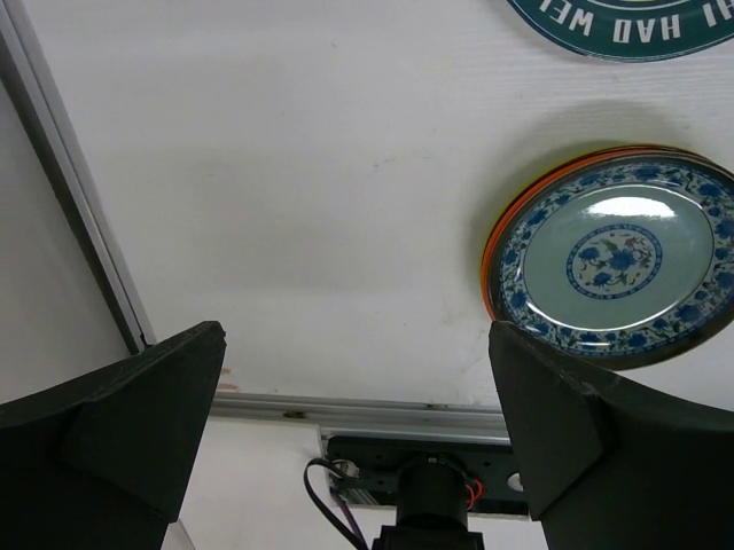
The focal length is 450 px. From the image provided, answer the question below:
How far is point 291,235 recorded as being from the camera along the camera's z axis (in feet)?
1.023

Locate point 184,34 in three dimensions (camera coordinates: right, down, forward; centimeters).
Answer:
(-10.5, -13.9, 25.1)

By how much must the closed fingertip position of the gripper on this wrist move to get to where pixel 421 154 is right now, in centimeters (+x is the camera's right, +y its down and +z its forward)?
(3.7, -9.3, 12.1)

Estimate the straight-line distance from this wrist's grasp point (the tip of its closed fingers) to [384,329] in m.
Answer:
0.199

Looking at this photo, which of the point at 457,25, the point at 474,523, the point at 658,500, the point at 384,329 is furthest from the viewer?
the point at 474,523

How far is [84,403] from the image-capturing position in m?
0.080

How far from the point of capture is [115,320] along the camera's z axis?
448 millimetres

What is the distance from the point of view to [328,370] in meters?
0.378

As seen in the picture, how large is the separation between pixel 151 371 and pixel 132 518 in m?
0.030

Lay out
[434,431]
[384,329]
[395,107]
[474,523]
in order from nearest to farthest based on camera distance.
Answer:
[395,107] < [384,329] < [434,431] < [474,523]

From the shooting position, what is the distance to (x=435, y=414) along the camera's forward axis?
0.392m

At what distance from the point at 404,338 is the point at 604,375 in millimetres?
257

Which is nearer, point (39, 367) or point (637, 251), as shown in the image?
point (637, 251)

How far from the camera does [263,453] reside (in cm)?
44.4

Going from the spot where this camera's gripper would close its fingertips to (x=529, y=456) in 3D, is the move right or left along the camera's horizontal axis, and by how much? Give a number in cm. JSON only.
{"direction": "right", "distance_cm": 4.5}

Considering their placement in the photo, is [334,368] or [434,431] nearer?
[334,368]

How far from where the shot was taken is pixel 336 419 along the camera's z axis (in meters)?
0.409

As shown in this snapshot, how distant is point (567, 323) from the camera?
0.980 feet

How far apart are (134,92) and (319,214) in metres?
0.134

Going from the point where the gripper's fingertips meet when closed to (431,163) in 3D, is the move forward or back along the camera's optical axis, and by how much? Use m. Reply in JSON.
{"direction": "forward", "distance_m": 0.123}

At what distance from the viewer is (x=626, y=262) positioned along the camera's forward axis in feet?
0.886

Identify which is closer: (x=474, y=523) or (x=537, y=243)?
(x=537, y=243)

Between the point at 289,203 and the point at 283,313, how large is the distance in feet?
0.306

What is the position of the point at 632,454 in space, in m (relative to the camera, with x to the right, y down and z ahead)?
(0.039, 0.026, 0.067)

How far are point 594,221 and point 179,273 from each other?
289 millimetres

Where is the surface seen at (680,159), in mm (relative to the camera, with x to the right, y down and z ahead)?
(158, -62, 226)

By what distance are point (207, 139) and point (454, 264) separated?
0.181 m
